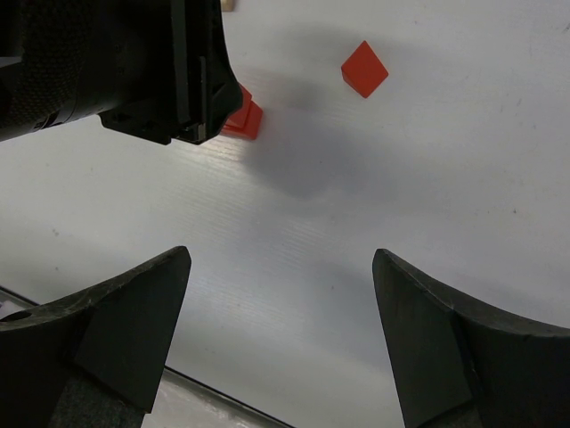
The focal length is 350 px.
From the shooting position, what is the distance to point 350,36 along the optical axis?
0.314 metres

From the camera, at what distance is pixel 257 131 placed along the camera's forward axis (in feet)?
1.079

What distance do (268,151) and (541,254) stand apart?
0.810 ft

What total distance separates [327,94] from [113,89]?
0.207 metres

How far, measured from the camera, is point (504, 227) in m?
0.284

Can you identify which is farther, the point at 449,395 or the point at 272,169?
the point at 272,169

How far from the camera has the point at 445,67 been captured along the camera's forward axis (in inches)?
11.63

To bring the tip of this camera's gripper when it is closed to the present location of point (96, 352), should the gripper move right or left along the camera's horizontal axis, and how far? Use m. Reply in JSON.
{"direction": "left", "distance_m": 0.040}

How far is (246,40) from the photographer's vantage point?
33.6cm

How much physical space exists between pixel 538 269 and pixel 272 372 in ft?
0.805

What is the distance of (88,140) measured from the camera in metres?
0.376

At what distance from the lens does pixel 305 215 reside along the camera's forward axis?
0.322 m

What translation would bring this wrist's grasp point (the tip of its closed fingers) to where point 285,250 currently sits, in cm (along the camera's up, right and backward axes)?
(-1.7, -0.1, -17.7)

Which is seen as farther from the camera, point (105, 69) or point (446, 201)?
point (446, 201)

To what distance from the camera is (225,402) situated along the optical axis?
0.337 meters

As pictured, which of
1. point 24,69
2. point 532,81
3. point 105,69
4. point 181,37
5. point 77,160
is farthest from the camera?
point 77,160

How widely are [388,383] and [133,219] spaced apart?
0.294 metres

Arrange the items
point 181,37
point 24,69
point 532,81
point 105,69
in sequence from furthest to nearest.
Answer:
point 532,81 > point 181,37 > point 105,69 > point 24,69

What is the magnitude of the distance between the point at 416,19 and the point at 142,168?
0.972 feet

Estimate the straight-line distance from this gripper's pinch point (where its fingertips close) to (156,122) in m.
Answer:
0.104

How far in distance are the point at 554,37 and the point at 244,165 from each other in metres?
0.279

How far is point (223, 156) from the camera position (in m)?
0.340

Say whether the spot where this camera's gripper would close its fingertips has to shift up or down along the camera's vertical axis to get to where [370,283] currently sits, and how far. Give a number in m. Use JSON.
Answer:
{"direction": "down", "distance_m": 0.045}

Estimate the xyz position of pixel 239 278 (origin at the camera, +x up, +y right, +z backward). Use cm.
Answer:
(-6.4, -5.2, -33.6)

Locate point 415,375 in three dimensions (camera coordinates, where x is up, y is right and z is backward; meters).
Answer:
(-0.046, 0.034, -0.097)

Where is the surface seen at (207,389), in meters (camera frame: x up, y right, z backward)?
(-0.175, -0.085, -0.342)

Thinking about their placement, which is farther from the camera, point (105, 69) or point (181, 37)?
point (181, 37)
